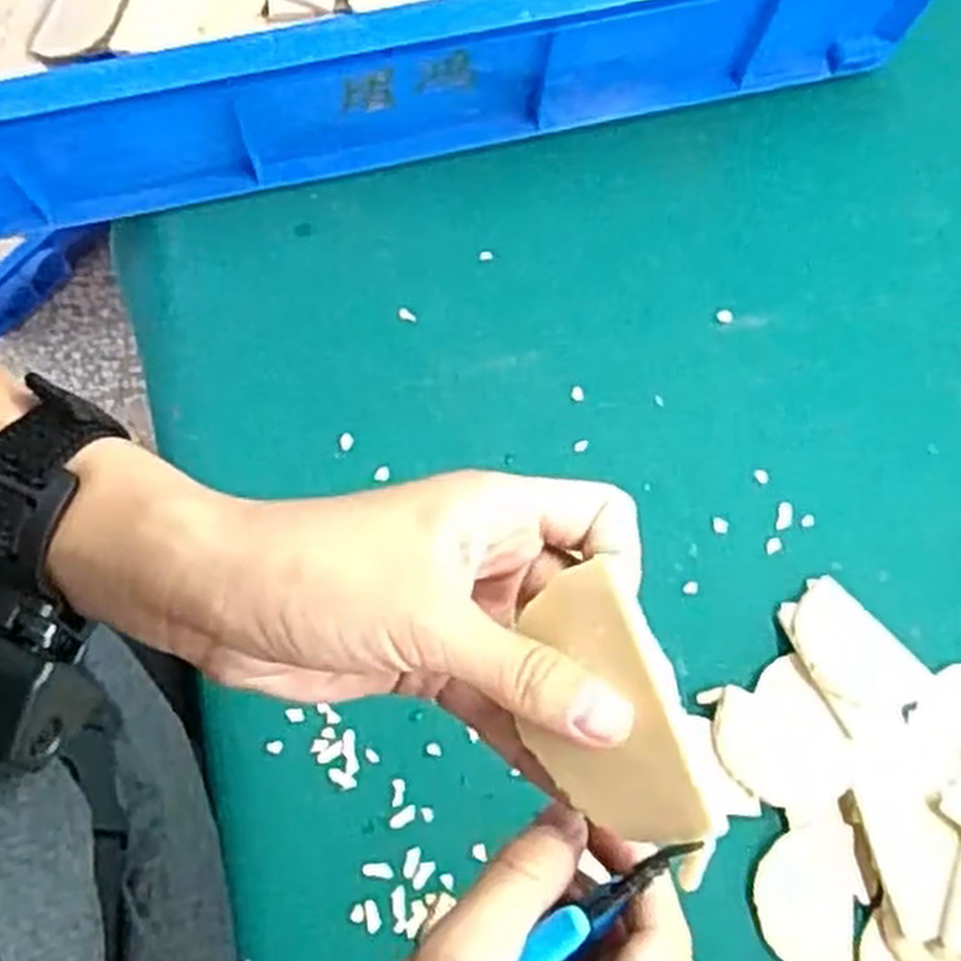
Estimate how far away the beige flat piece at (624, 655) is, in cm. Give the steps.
Edge pixels: (565, 567), (652, 845)
Physical size ≈ 7.3 cm
Size in the image = √((652 - 565)² + (845 - 567)²) = 291 px
Focal length ≈ 1010 px
Depth = focal length · physical size / size in the image = 1010 · 7.3 / 291 = 25.3 cm
